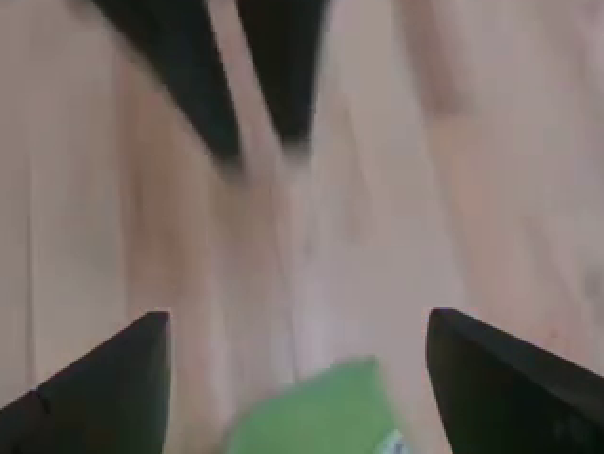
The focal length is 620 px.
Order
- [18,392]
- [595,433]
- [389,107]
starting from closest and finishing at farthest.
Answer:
1. [595,433]
2. [18,392]
3. [389,107]

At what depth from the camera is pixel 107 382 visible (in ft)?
0.239

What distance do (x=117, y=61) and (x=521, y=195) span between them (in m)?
0.240

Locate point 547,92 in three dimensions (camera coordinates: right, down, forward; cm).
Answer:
(15.1, -8.4, 39.9)

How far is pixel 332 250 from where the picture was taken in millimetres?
324

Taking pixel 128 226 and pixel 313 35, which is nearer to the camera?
pixel 313 35

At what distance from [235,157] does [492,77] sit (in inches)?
9.59

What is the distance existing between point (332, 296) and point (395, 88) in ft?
0.439

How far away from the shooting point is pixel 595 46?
42.3 cm

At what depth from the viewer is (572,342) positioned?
13.56 inches

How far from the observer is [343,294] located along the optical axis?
31.8 centimetres

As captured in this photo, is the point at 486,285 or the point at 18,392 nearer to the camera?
the point at 18,392

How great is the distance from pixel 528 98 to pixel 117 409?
0.374 m

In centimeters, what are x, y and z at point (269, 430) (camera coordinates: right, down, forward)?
(-1.5, 9.2, 28.2)

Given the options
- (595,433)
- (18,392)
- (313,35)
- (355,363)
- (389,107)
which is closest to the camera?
(595,433)

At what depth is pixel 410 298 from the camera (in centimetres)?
32.7

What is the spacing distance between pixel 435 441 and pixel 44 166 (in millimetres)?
234

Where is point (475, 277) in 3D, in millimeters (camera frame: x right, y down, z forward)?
(92, 27, 342)

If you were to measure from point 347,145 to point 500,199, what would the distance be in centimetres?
9.3

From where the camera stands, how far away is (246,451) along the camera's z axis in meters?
0.275

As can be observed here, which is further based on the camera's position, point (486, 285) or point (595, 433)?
point (486, 285)

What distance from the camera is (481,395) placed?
8.9 cm

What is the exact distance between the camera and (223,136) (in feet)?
0.650
